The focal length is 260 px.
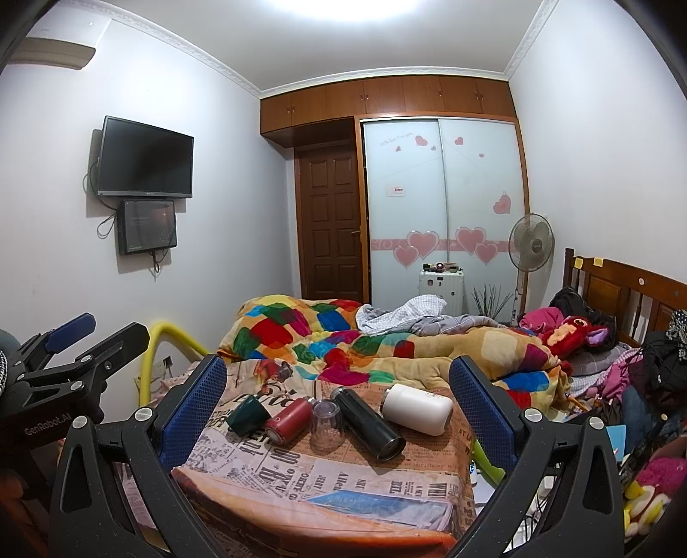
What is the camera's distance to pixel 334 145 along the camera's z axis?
9.323 feet

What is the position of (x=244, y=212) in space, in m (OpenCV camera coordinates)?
(-0.820, -0.651, 2.271)

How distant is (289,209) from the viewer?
313.0cm

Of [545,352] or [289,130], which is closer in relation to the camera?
[545,352]

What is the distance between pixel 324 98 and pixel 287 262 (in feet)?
6.226

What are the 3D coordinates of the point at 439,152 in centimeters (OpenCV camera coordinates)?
(92.2, -116.2, 200.7)

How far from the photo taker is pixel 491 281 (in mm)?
2082

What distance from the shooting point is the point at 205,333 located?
177.4 cm

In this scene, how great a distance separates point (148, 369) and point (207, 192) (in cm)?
131.2

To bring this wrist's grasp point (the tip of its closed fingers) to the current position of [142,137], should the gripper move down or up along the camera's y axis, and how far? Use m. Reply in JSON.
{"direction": "up", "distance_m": 0.861}

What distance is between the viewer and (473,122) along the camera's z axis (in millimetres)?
1832

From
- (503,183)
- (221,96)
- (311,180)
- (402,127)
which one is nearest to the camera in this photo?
(221,96)

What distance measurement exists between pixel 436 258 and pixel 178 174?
6.948ft

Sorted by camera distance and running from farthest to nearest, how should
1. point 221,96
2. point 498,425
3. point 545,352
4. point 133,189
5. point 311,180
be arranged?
point 311,180
point 221,96
point 133,189
point 545,352
point 498,425

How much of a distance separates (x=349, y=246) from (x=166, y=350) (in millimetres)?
2227

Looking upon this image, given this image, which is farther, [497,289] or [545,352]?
[497,289]

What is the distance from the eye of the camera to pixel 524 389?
597mm

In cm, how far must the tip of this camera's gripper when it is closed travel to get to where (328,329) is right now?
113.1

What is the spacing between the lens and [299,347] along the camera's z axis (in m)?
1.052

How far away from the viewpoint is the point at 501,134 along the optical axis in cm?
177.9

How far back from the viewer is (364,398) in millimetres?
710

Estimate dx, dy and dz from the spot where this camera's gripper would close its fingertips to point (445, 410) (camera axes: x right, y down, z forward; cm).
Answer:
(20.7, 20.1, 29.7)

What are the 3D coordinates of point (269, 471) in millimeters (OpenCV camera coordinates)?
(-121, 349, 393)

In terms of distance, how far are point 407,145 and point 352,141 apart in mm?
915

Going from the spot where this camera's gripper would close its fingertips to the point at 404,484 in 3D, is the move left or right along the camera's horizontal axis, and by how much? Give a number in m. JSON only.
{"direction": "right", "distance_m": 0.117}

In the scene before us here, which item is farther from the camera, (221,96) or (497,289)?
(497,289)

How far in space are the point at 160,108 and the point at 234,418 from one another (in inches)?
71.30
